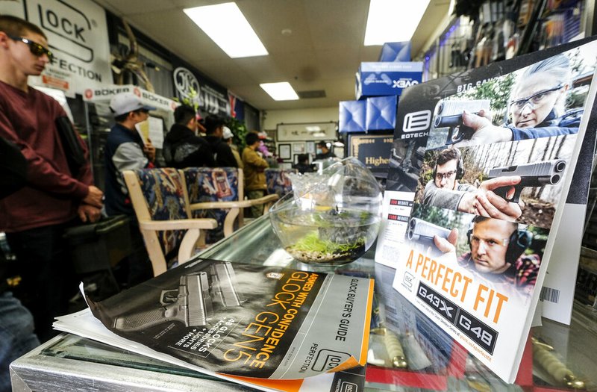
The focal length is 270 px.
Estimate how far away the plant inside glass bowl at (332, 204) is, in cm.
61.8
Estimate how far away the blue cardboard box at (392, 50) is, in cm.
112.8
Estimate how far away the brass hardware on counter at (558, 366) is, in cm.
25.8
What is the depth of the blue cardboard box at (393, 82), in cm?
99.2
